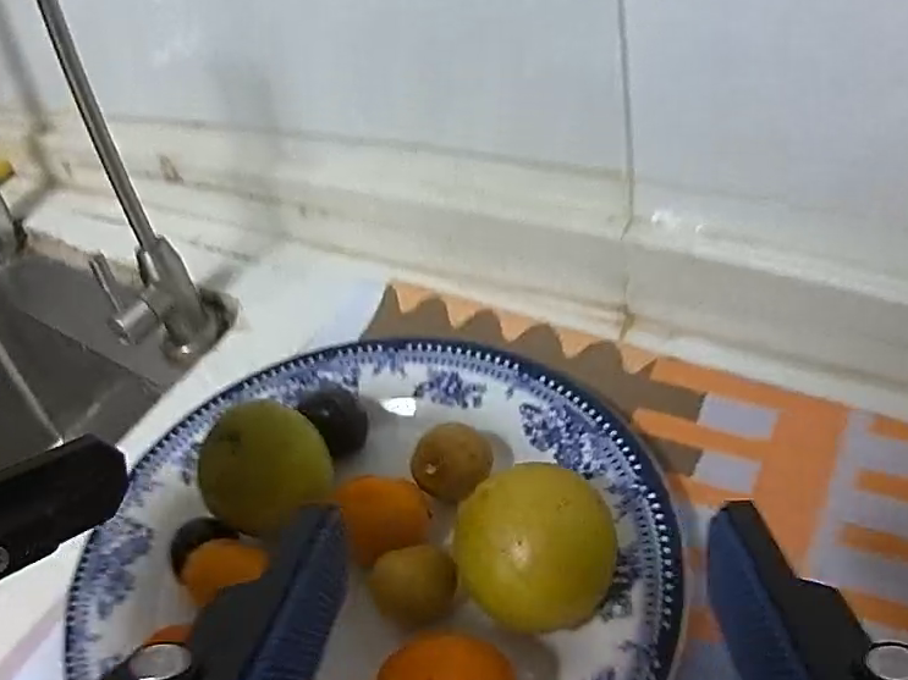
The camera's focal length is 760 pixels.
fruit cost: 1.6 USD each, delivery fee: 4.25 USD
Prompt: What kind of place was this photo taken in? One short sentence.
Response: It's a kitchen counter beside a sink, against a tiled wall.

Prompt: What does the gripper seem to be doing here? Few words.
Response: picking or placing fruit on a plate

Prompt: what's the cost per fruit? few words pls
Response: 1.6 USD each

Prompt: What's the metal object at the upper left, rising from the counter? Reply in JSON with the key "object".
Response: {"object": "faucet"}

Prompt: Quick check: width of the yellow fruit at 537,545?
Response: 47 mm

